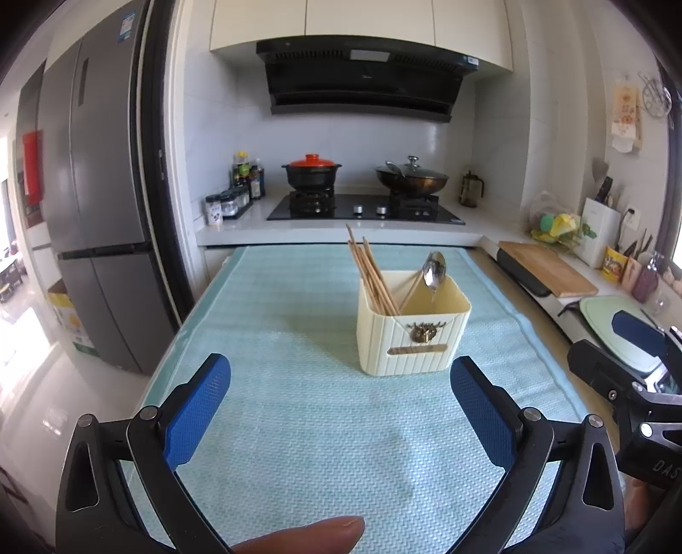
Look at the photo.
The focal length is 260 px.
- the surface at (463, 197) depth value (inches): 48.4
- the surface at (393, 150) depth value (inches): 47.7
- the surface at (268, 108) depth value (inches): 42.5
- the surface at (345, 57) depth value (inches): 31.4
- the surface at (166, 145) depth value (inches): 23.4
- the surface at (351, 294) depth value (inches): 24.1
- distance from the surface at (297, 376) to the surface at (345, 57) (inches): 45.5
